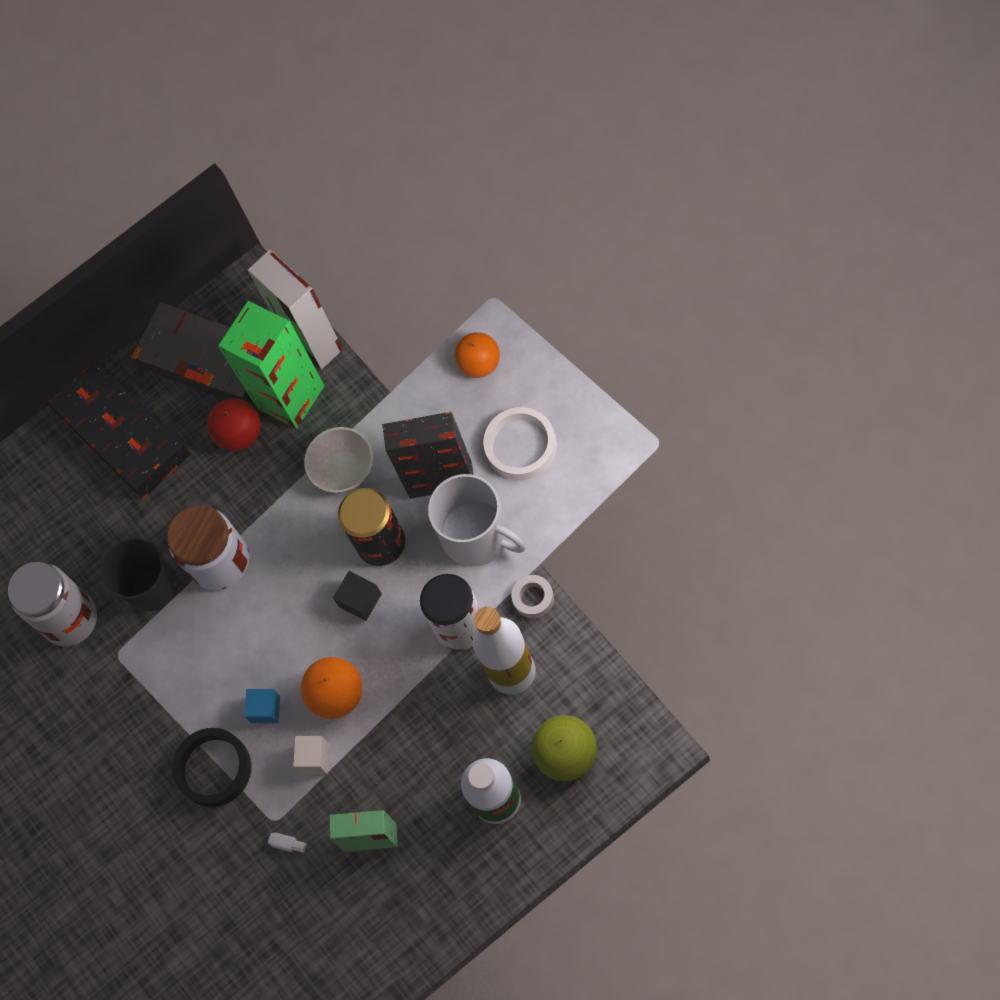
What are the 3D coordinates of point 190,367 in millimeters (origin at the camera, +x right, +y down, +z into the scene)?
(-416, -178, 2763)

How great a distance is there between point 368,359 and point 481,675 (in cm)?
132.6

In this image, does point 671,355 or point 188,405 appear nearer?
point 188,405

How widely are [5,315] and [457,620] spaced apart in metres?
1.775

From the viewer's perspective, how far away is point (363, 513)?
2564mm

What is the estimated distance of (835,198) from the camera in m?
3.800

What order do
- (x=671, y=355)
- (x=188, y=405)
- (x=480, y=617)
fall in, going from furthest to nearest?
(x=671, y=355) → (x=188, y=405) → (x=480, y=617)

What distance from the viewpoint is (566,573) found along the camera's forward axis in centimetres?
361.9

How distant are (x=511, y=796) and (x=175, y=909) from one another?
450 millimetres

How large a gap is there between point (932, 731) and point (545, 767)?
45.71 inches

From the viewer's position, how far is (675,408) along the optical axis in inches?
145.64

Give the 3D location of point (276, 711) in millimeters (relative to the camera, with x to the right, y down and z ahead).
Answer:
(-283, 268, 2604)

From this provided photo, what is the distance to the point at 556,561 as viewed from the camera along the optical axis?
3629 millimetres

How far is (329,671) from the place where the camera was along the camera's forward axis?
2554 millimetres

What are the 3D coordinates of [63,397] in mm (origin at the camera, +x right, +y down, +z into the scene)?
(-588, -138, 2770)

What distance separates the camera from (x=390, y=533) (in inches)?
102.00

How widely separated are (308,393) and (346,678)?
0.409 m

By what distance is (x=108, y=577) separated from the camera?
2.629m

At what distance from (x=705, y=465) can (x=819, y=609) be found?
33.2 centimetres

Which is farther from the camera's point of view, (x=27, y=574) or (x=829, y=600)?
(x=829, y=600)

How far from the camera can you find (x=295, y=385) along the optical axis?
268.1cm

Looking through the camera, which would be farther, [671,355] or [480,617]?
[671,355]

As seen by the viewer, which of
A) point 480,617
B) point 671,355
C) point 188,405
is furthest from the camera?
point 671,355
